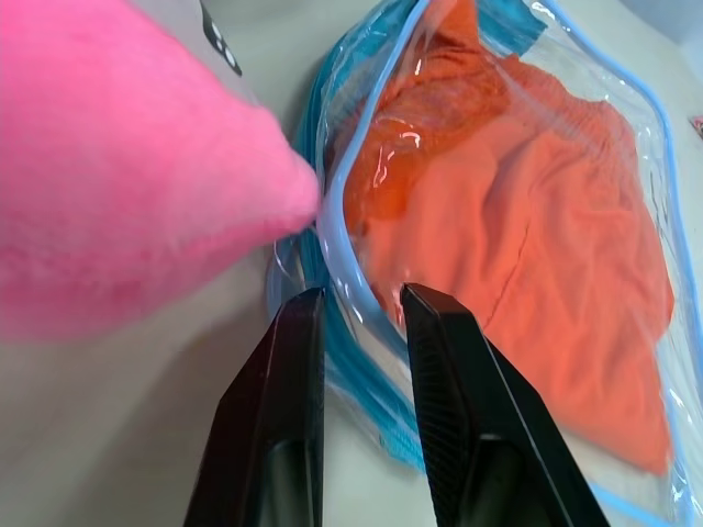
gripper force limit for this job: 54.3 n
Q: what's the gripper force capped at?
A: 54.3 n
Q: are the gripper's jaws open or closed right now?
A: open
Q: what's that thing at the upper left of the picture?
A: it's something pink, soft and fuzzy, like part of a plush toy.
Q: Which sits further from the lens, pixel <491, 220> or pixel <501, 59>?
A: pixel <501, 59>
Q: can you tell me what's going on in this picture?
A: a black two-fingered gripper is reaching toward a clear bag with blue edges and orange fabric inside, next to a fuzzy pink object on a pale surface.
